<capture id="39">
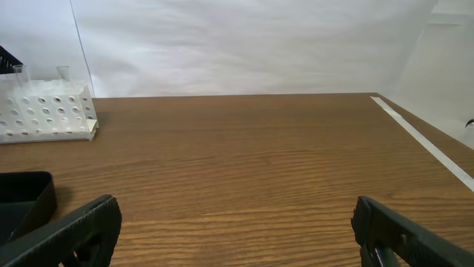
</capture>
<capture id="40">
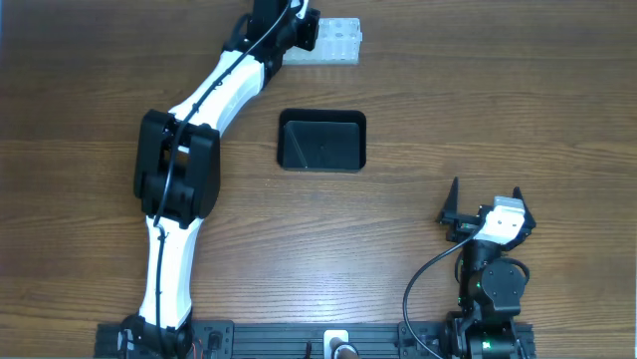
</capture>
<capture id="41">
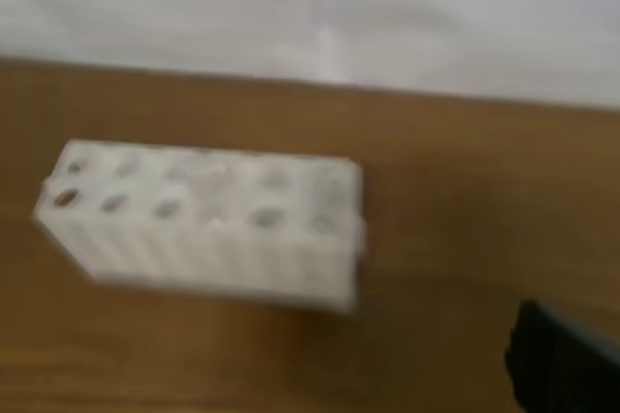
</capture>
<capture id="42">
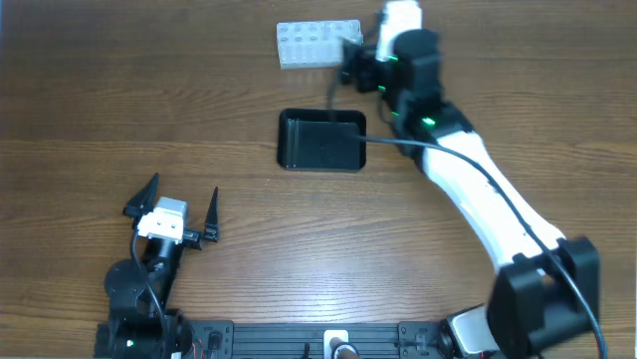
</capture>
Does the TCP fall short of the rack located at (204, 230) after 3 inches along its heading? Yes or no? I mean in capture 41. yes
